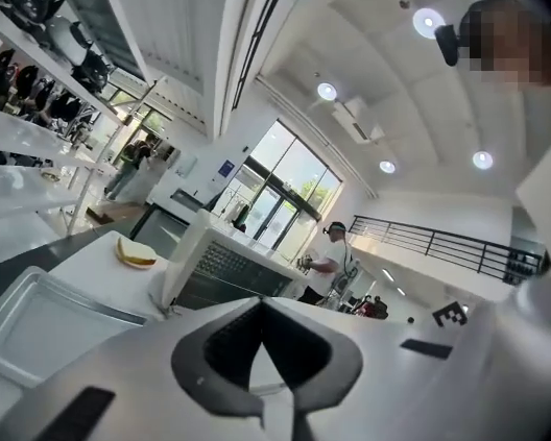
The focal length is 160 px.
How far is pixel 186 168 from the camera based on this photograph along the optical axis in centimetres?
358.8

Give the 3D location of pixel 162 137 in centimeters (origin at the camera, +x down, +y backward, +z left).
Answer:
(-222.7, -322.8, 292.4)

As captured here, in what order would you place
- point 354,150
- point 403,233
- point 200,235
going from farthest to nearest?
point 354,150 > point 403,233 > point 200,235

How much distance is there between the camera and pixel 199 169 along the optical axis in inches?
147.67

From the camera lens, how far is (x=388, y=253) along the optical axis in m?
4.156

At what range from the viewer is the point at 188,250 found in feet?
1.197

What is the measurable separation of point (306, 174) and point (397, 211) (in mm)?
3257

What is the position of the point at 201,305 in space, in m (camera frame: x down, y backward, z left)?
(0.249, -0.391, 0.207)

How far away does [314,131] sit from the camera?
457.5cm

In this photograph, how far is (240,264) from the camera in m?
0.420

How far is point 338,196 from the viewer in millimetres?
5352

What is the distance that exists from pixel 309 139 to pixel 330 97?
1.545 m

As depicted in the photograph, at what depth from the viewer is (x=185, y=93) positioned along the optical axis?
8.206ft

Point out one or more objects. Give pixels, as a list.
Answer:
- tray [30, 323]

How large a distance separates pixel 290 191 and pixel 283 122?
2218 mm

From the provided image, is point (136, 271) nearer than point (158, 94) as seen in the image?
Yes

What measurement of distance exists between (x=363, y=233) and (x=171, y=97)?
702.8 centimetres

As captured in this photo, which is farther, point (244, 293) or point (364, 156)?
point (364, 156)
